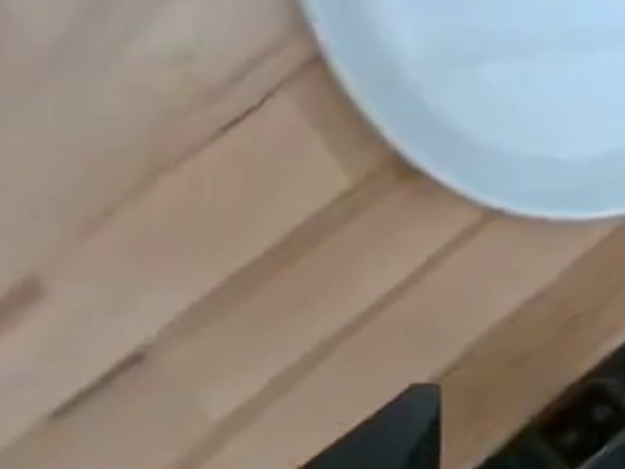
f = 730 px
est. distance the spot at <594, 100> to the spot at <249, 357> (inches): 7
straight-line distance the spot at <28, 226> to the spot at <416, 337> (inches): 6
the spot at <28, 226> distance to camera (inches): 11
